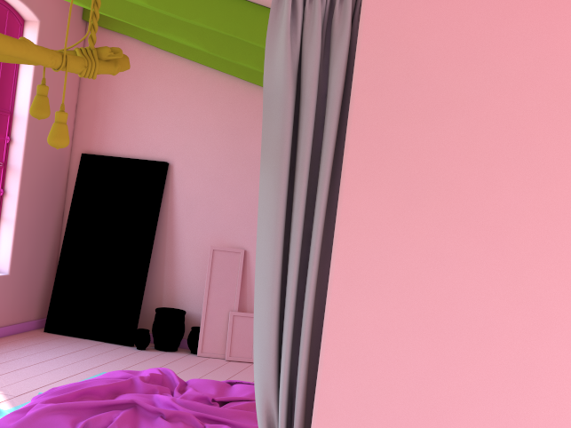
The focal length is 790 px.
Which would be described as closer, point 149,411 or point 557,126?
point 557,126

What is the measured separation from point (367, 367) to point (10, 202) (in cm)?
691

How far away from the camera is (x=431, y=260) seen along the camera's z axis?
289 cm

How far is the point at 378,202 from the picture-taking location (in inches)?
116

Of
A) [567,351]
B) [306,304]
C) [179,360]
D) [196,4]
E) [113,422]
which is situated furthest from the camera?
[179,360]

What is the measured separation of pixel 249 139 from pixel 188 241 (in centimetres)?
143

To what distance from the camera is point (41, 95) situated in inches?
156

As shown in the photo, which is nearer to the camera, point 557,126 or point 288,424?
point 557,126

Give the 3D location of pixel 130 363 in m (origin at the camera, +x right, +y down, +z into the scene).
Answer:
(-1.64, 1.58, 8.32)

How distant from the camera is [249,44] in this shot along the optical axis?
741 centimetres

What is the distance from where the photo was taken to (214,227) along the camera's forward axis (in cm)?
942

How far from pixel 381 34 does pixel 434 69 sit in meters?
0.24

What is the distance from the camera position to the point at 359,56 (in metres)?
2.97

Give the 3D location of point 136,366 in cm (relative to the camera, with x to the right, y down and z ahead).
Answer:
(-156, 159, 824)

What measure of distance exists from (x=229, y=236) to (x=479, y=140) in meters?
6.69

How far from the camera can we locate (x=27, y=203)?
907 centimetres

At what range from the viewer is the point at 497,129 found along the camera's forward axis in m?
2.84

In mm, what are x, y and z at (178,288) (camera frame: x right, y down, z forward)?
(-1297, 894, 9518)

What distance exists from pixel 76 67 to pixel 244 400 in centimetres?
307

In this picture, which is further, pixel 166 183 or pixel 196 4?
pixel 166 183

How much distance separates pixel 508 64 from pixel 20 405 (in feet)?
16.5

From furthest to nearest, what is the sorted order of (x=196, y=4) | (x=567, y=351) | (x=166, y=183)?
(x=166, y=183) → (x=196, y=4) → (x=567, y=351)

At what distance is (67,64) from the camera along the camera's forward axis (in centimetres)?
368
